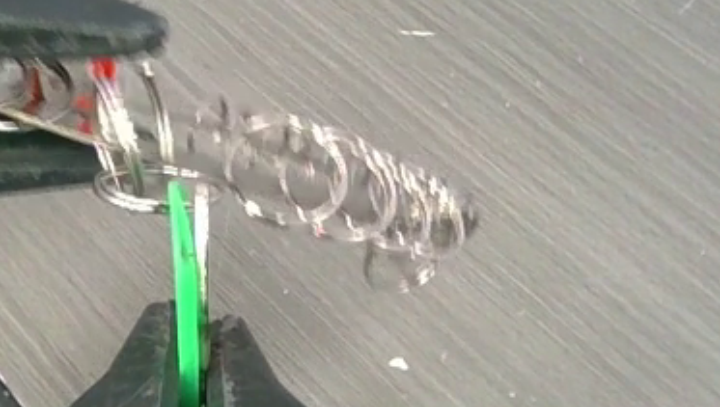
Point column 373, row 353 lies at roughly 0.52m from the camera.
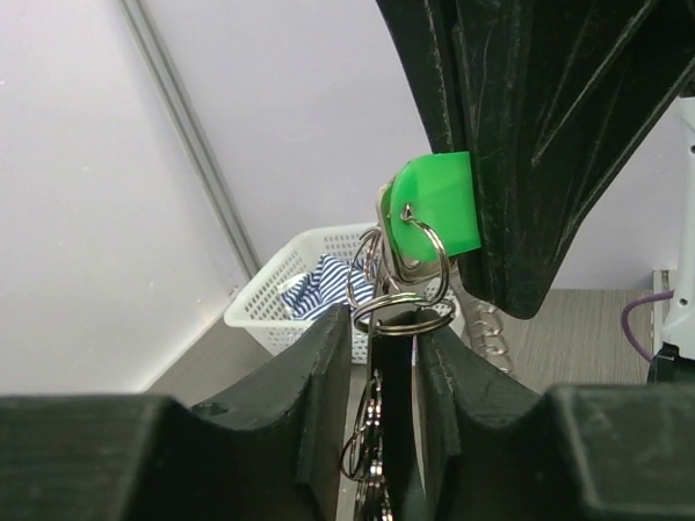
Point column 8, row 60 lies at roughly 0.68m from the camera.
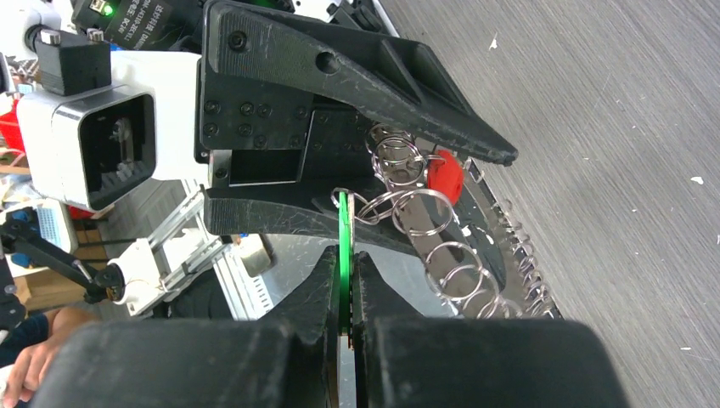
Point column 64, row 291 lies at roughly 2.53m from the camera.
